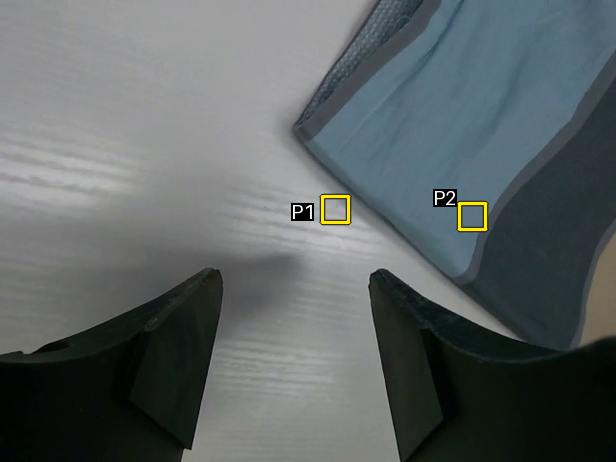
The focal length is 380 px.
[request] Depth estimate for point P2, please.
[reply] about 0.209 metres
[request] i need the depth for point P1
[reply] about 0.176 metres
